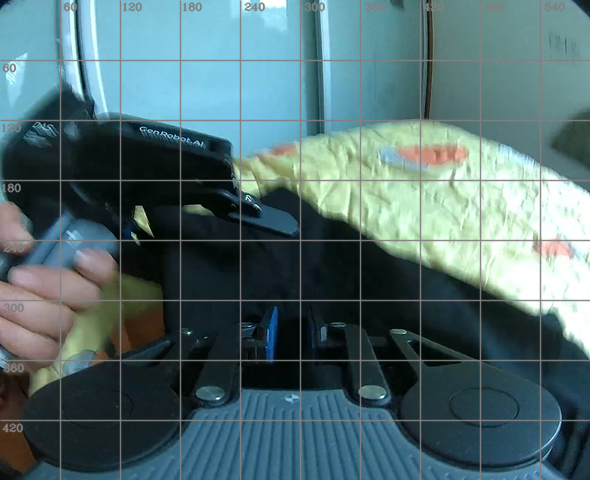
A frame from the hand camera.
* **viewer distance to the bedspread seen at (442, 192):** 320mm
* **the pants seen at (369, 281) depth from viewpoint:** 183mm
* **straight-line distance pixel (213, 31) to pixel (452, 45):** 1196mm
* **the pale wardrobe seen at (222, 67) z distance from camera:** 688mm
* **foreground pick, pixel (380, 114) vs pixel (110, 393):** Pixel (110, 393)
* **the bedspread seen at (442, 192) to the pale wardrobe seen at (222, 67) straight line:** 728mm
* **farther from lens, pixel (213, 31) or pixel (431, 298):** Pixel (213, 31)
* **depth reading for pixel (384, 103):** 1117mm
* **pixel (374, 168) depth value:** 369mm
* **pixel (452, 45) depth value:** 965mm
